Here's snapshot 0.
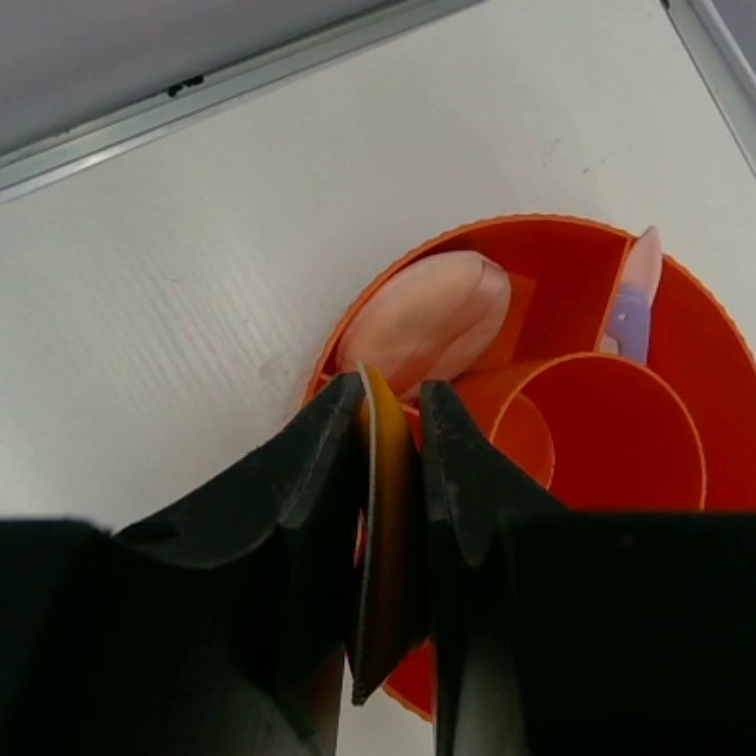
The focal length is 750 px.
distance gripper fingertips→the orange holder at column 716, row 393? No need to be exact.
approx. 14 cm
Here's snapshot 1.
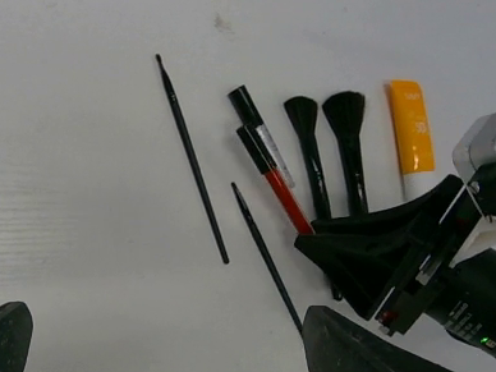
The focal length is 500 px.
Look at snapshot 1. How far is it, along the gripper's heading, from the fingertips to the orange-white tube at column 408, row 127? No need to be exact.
approx. 30 cm
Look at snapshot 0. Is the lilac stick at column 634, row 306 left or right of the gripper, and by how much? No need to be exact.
right by 7 cm
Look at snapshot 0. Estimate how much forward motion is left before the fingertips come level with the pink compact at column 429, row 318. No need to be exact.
approx. 5 cm
